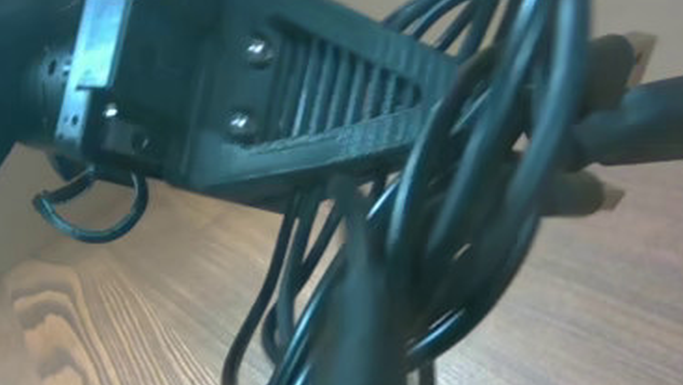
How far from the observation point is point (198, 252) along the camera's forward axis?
75.1 centimetres

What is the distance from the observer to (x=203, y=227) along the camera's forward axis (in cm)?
79.7

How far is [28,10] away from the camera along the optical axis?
0.207 m

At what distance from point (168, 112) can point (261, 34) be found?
0.034 m

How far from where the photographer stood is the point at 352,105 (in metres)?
0.159

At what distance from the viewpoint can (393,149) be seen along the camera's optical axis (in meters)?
0.154

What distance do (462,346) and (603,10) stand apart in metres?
0.383

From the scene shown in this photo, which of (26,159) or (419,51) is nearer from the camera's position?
(419,51)

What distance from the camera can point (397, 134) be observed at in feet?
0.501

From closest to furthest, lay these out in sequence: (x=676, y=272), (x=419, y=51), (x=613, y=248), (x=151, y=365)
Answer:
1. (x=419, y=51)
2. (x=676, y=272)
3. (x=613, y=248)
4. (x=151, y=365)

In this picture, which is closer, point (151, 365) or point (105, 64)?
point (105, 64)

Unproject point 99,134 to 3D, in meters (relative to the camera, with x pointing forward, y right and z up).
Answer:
(0.158, -0.066, 0.016)

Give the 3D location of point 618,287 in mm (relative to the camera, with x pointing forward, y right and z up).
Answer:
(511, 215, -76)

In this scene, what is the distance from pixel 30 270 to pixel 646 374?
2.615ft

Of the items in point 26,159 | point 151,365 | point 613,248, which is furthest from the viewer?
point 26,159

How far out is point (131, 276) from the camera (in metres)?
0.750

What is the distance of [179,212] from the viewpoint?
33.68 inches

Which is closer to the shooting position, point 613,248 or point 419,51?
point 419,51

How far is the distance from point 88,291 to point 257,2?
69.4 cm

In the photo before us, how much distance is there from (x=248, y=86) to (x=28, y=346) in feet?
2.214

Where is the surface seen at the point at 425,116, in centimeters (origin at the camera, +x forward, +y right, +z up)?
(15.1, 1.9, 1.8)

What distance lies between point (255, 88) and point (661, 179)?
534 mm

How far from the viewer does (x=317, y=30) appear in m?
0.161
